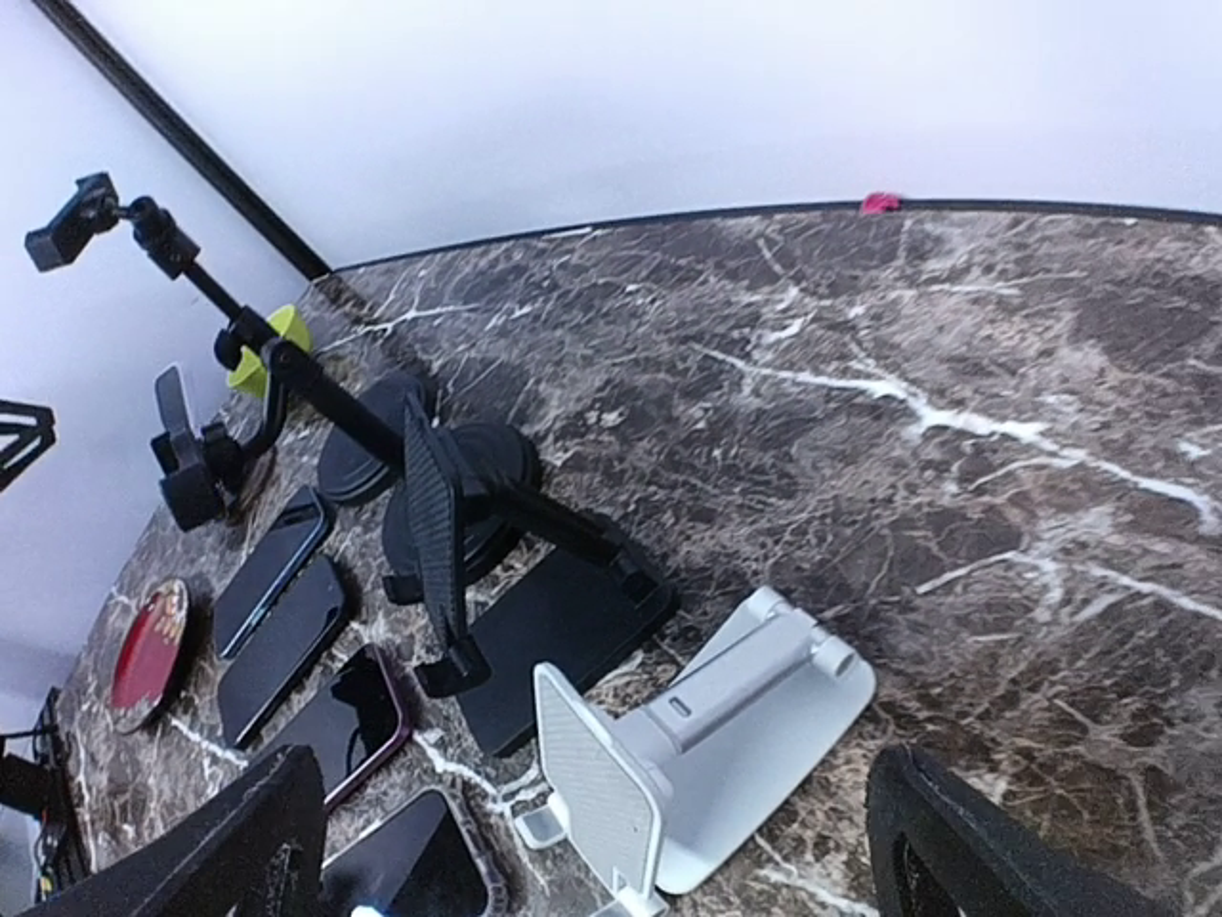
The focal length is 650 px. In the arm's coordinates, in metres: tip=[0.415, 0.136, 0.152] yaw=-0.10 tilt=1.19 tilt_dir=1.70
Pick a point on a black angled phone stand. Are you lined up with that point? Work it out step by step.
Black angled phone stand: at (592, 600)
Spot straight below the gripper: (800, 843)
Error right in the image ≈ -0.079 m
Error up in the image ≈ 0.115 m
Image right, in the arm's axes = (cos(yaw), sin(yaw)) = (cos(-0.10), sin(-0.10)) = (0.995, -0.100)
Image up, in the arm's axes = (-sin(yaw), cos(yaw)) = (0.100, 0.995)
Move = error right * image right + error up * image up = -0.079 * (0.995, -0.100) + 0.115 * (0.100, 0.995) = (-0.067, 0.122) m
New position = tip + move = (0.415, 0.136) + (-0.067, 0.122) = (0.348, 0.258) m
Length of the move = sqrt((-0.067)^2 + 0.122^2) = 0.139 m
Lined up (within 0.02 m)? 0.139 >= 0.02, so no
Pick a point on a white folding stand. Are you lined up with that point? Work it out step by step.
White folding stand: at (663, 788)
Spot straight below the gripper: (800, 843)
Error right in the image ≈ -0.017 m
Error up in the image ≈ 0.012 m
Image right, in the arm's axes = (cos(yaw), sin(yaw)) = (cos(-0.10), sin(-0.10)) = (0.995, -0.100)
Image up, in the arm's axes = (-sin(yaw), cos(yaw)) = (0.100, 0.995)
Move = error right * image right + error up * image up = -0.017 * (0.995, -0.100) + 0.012 * (0.100, 0.995) = (-0.016, 0.014) m
New position = tip + move = (0.415, 0.136) + (-0.016, 0.014) = (0.399, 0.150) m
Length of the move = sqrt((-0.016)^2 + 0.014^2) = 0.021 m
Lined up (within 0.02 m)? 0.021 >= 0.02, so no
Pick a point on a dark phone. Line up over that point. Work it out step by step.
Dark phone: at (298, 530)
Spot straight below the gripper: (800, 843)
Error right in the image ≈ -0.331 m
Error up in the image ≈ 0.228 m
Image right, in the arm's axes = (cos(yaw), sin(yaw)) = (cos(-0.10), sin(-0.10)) = (0.995, -0.100)
Image up, in the arm's axes = (-sin(yaw), cos(yaw)) = (0.100, 0.995)
Move = error right * image right + error up * image up = -0.331 * (0.995, -0.100) + 0.228 * (0.100, 0.995) = (-0.307, 0.260) m
New position = tip + move = (0.415, 0.136) + (-0.307, 0.260) = (0.108, 0.396) m
Length of the move = sqrt((-0.307)^2 + 0.260^2) = 0.402 m
Lined up before moving (within 0.02 m)? 0.402 >= 0.02, so no
